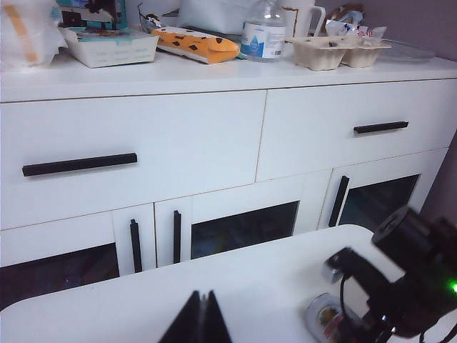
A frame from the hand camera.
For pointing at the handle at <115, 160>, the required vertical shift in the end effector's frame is down.
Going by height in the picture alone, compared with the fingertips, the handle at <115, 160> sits higher.
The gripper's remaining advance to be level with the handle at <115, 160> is 369 millimeters.
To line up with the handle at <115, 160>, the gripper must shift left.
